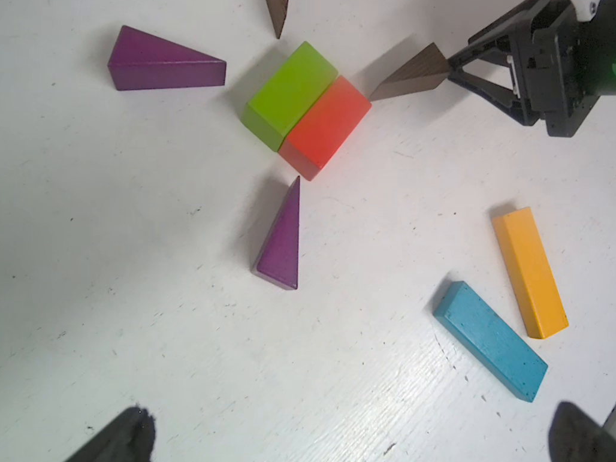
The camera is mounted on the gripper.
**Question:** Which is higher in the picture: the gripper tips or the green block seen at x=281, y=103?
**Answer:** The green block seen at x=281, y=103.

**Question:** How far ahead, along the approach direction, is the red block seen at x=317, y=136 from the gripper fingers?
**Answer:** 181 millimeters.

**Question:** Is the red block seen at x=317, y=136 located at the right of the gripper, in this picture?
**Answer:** No.

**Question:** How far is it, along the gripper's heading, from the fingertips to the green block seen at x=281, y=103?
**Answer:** 186 millimeters.

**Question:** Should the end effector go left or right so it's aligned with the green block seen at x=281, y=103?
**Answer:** Left.

